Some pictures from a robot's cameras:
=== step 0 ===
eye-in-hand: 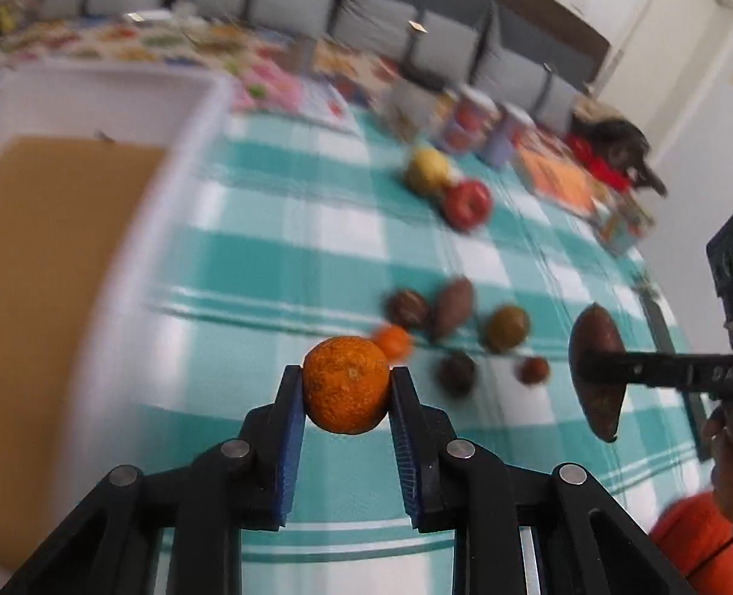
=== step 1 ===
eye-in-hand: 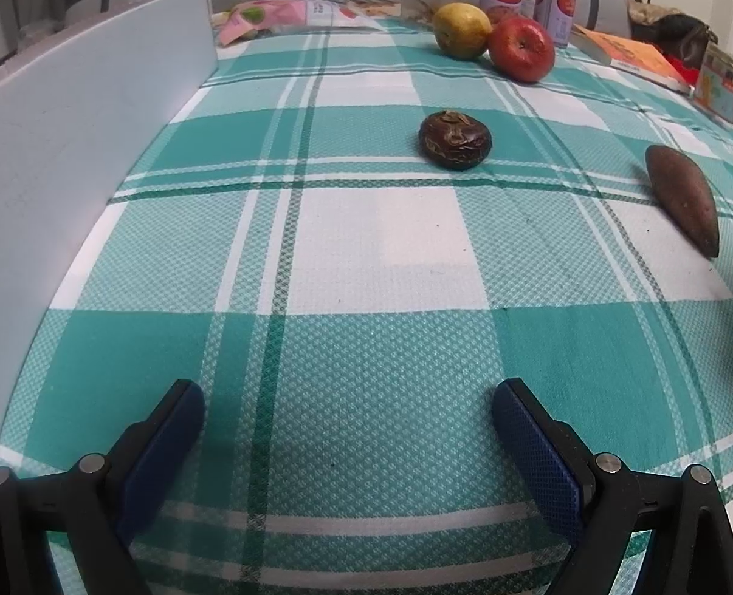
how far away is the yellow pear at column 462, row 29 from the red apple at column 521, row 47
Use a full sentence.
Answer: Going straight from the red apple at column 521, row 47 to the yellow pear at column 462, row 29 covers 0.062 metres.
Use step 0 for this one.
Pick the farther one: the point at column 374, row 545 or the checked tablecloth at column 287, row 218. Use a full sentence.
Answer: In terms of distance to the camera, between the point at column 374, row 545 and the checked tablecloth at column 287, row 218 the larger belongs to the checked tablecloth at column 287, row 218.
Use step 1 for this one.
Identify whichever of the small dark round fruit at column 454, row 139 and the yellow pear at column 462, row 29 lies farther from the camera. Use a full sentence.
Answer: Of the small dark round fruit at column 454, row 139 and the yellow pear at column 462, row 29, the more remote from the camera is the yellow pear.
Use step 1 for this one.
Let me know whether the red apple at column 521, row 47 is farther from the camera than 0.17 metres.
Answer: yes
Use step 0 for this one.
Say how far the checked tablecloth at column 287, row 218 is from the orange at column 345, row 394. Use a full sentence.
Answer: The 3D distance between the checked tablecloth at column 287, row 218 and the orange at column 345, row 394 comes to 0.300 metres.
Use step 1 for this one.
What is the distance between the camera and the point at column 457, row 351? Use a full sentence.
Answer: Measured from the camera, the point at column 457, row 351 is 0.127 metres away.
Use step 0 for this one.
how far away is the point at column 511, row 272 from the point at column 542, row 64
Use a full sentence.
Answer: In the real scene, the point at column 542, row 64 and the point at column 511, row 272 are separated by 1.310 metres, point to point.
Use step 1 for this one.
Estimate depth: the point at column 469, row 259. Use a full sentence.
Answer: The distance between the lens and the point at column 469, row 259 is 0.153 metres.
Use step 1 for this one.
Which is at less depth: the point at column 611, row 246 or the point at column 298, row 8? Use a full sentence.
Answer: Between the point at column 611, row 246 and the point at column 298, row 8, the one more in the foreground is the point at column 611, row 246.
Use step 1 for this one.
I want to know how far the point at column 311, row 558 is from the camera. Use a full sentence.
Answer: The camera sees the point at column 311, row 558 at a depth of 0.085 metres.
